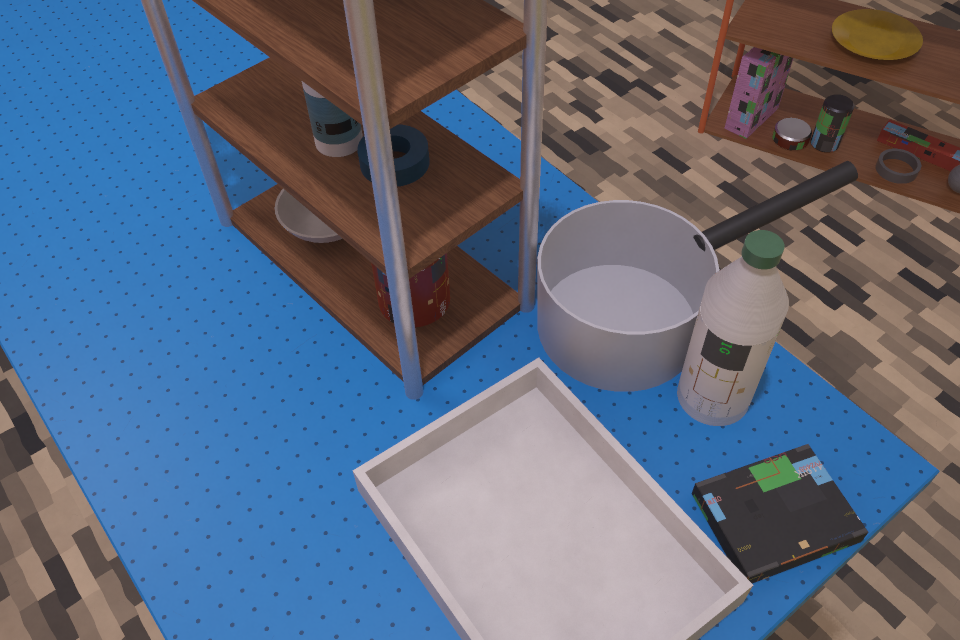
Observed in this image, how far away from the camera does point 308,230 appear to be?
97.5 centimetres

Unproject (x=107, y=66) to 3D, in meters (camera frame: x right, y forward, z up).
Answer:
(-0.508, 1.197, 0.346)

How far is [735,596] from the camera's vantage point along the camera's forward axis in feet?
2.253

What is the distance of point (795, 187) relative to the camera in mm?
861

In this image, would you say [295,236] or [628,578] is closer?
[628,578]

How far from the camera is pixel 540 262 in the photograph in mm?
831

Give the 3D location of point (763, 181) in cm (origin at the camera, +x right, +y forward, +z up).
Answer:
(65.2, 201.9, 31.9)

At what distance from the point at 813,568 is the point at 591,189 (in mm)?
1374

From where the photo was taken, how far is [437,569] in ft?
2.432

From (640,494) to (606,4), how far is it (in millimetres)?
2014

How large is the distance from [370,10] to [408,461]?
0.414 meters

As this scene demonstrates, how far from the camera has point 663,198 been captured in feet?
6.532

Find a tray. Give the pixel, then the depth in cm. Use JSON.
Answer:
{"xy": [545, 524], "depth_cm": 76.5}

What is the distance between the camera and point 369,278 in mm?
934

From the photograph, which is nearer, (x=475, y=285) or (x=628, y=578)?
(x=628, y=578)

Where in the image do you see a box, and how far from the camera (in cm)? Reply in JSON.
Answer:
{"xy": [778, 513], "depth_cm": 74.7}

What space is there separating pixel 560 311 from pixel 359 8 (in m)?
0.363

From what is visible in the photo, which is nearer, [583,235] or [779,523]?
[779,523]

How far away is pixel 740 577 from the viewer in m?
0.696
